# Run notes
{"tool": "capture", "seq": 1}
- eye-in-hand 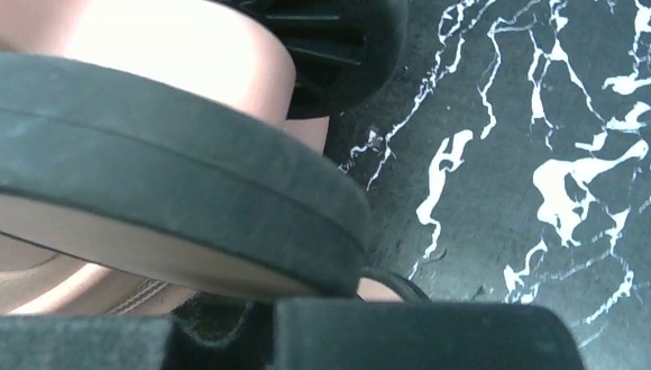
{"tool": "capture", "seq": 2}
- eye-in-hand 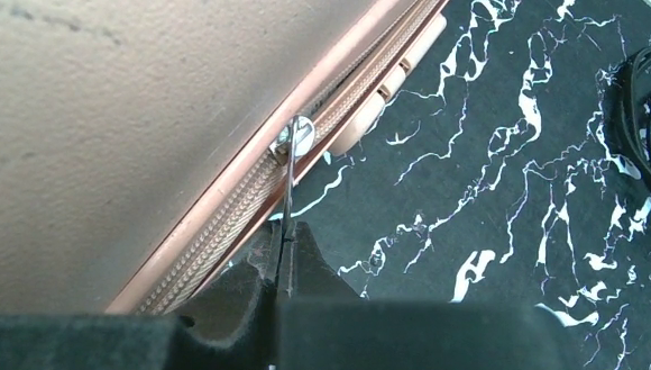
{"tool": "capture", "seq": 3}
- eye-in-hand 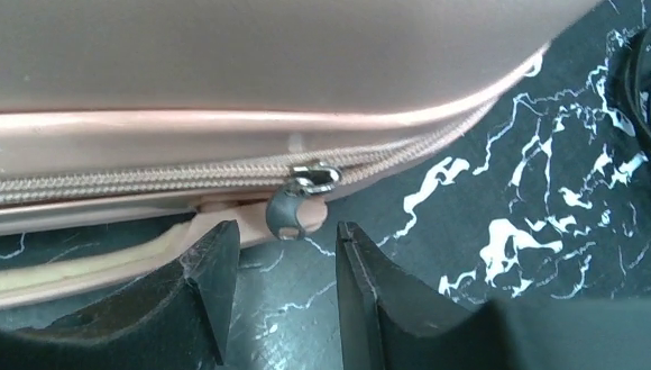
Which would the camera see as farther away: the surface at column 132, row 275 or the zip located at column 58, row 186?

The surface at column 132, row 275 lies farther out.

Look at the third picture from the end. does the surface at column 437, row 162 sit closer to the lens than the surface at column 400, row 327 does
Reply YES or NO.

NO.

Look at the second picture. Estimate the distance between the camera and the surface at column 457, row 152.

The surface at column 457, row 152 sits about 29.6 centimetres away.

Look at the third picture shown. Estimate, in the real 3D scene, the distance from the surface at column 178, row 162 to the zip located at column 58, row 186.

About 3.0 centimetres apart.

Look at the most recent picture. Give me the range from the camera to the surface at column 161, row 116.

11.1 centimetres or so.

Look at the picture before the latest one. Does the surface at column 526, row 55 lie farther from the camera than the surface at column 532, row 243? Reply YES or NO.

YES.

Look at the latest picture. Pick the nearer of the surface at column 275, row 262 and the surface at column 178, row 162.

That's the surface at column 178, row 162.

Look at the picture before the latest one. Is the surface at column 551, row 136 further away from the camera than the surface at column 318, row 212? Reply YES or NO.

YES.

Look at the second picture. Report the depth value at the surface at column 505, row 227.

It's 29.0 centimetres away.

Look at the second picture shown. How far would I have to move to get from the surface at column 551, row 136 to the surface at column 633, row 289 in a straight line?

Around 10.6 centimetres, point to point.

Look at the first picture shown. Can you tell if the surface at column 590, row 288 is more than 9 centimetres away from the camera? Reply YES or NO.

YES.

